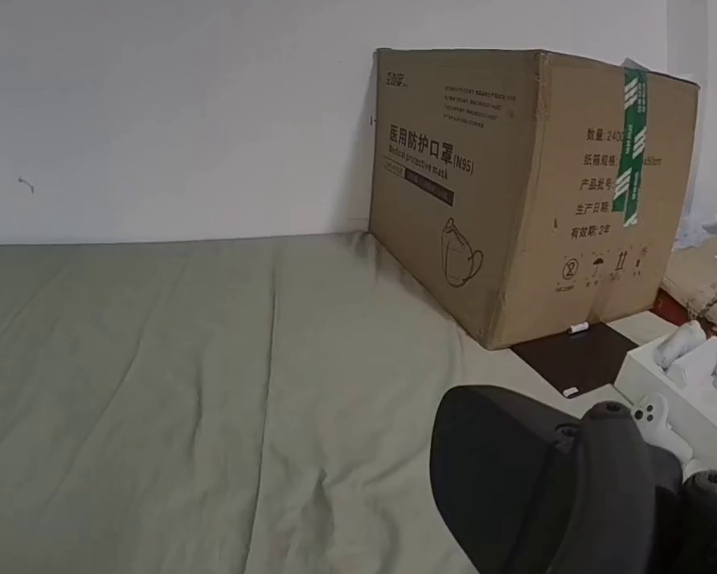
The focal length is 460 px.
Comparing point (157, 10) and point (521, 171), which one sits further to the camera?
point (157, 10)

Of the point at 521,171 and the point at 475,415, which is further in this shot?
the point at 521,171

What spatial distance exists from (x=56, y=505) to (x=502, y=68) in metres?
0.862

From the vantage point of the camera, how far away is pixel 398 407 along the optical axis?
25.91 inches

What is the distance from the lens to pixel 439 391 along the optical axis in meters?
0.699

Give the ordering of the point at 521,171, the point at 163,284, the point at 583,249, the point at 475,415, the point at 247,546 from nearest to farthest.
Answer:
the point at 475,415, the point at 247,546, the point at 521,171, the point at 583,249, the point at 163,284

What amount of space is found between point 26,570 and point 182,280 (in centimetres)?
66.5

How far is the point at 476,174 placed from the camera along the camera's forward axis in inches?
31.90

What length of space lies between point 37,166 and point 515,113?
1.057 m

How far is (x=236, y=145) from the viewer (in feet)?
3.480

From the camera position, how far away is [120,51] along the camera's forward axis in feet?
2.781

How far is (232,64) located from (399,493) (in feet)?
3.119

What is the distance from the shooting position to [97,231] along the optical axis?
1020 mm

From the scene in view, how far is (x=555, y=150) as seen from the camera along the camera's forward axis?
2.225ft

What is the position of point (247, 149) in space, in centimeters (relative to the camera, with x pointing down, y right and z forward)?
(-33.9, -26.9, 107.6)

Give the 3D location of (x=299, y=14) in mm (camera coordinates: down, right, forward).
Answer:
(-653, -108, 971)

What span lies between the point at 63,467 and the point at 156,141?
80.6cm

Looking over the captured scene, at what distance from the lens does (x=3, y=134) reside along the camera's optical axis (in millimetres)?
815

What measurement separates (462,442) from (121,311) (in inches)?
31.62

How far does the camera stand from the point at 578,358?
2.635 feet

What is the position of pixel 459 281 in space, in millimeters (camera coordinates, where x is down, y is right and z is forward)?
(-5, 197, 898)

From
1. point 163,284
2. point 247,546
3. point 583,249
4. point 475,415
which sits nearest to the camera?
point 475,415

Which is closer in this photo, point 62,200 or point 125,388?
point 125,388
